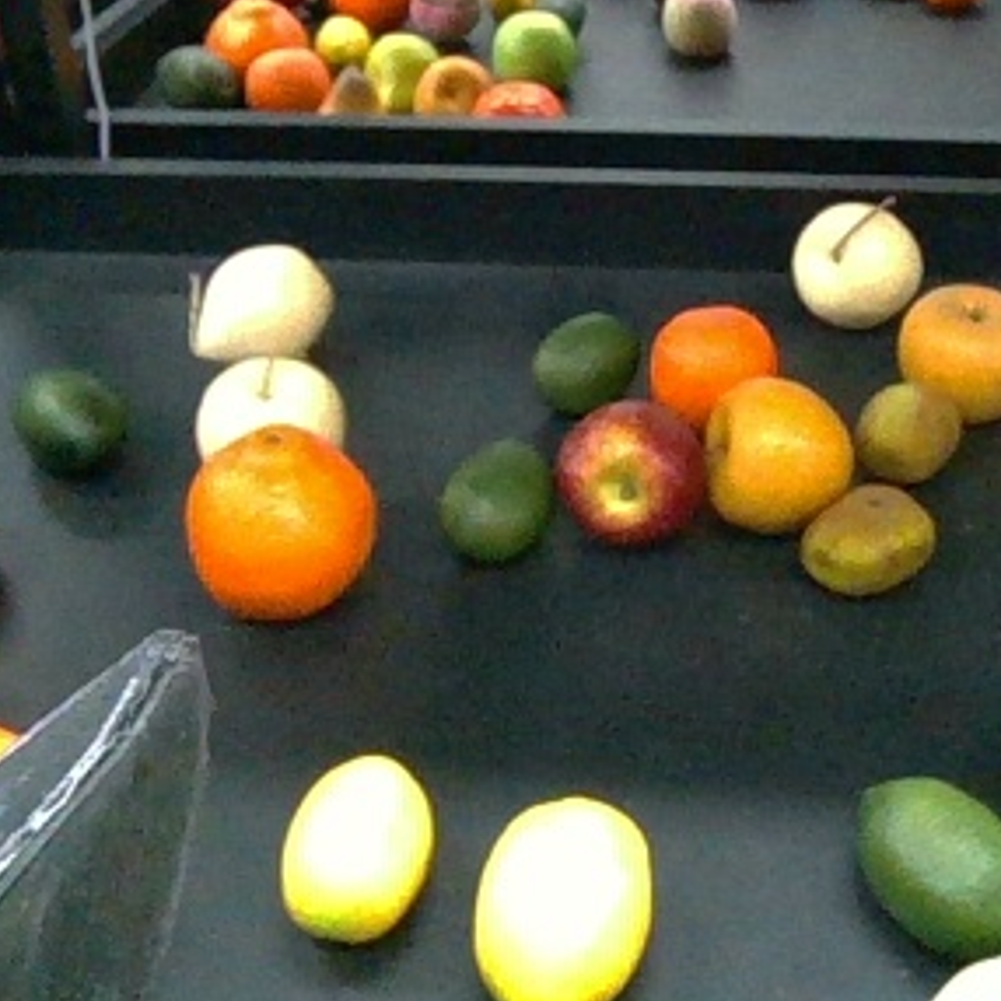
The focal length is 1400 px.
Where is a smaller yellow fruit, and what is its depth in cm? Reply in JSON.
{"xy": [358, 848], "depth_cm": 55.0}
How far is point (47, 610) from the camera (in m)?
0.729
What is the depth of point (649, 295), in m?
0.995
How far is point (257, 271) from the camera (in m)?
0.910
